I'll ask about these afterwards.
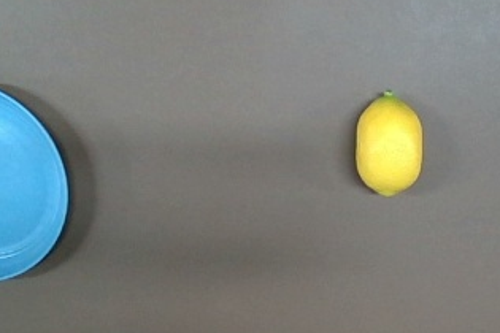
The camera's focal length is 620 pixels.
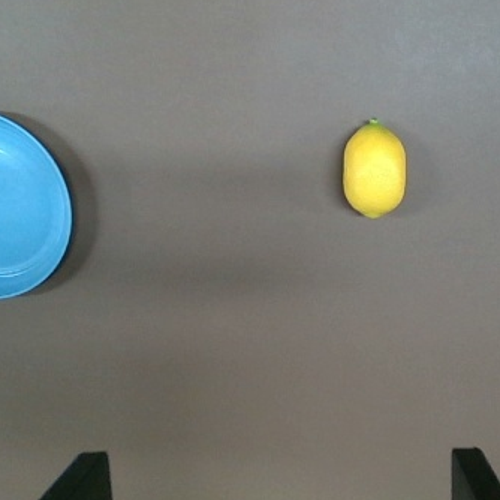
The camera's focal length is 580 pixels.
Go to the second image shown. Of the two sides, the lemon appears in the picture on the right.
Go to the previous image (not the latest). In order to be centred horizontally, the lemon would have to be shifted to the left.
